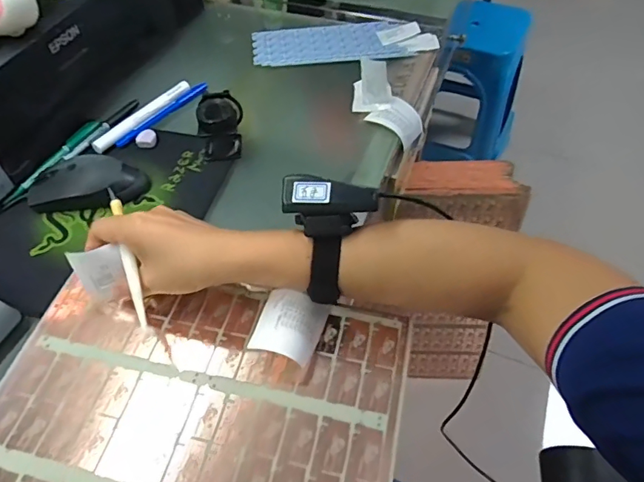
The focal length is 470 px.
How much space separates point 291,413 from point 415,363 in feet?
2.771

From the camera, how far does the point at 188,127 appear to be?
21.75 inches

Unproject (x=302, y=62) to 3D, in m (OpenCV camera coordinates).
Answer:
(-0.027, -0.243, 0.637)

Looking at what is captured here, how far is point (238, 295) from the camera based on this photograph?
407 mm

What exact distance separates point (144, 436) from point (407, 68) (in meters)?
0.532

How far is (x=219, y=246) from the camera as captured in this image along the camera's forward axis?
344 millimetres

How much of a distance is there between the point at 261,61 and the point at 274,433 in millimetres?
486

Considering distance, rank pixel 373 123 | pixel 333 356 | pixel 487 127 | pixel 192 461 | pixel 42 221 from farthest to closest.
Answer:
pixel 487 127 → pixel 373 123 → pixel 42 221 → pixel 333 356 → pixel 192 461

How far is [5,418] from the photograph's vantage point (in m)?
0.347

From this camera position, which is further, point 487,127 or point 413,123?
point 487,127

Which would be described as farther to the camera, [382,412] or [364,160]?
[364,160]

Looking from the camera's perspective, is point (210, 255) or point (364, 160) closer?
point (210, 255)

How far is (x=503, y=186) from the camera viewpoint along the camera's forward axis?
32.37 inches

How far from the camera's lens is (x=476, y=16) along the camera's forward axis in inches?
51.53

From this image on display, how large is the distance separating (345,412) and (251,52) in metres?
0.502

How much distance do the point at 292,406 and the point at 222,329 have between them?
0.088m

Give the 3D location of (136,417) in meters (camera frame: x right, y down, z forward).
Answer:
(-0.137, 0.131, 0.346)

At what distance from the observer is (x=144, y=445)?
1.097 feet

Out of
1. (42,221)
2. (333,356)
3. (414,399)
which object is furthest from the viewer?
(414,399)

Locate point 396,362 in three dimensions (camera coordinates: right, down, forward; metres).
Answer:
(0.059, 0.096, 0.371)

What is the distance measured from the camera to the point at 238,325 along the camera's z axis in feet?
1.282

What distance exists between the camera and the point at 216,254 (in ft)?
1.127

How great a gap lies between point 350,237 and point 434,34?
1.458 feet
